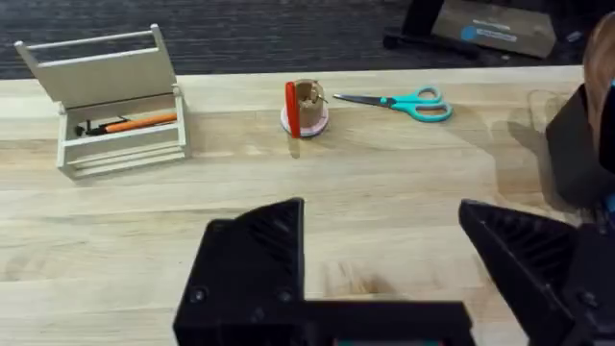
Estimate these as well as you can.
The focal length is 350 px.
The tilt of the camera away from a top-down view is 28 deg.
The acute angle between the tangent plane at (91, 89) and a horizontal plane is 81 deg.
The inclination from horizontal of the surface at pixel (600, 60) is 46 deg.
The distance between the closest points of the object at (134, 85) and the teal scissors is 25.4 cm.
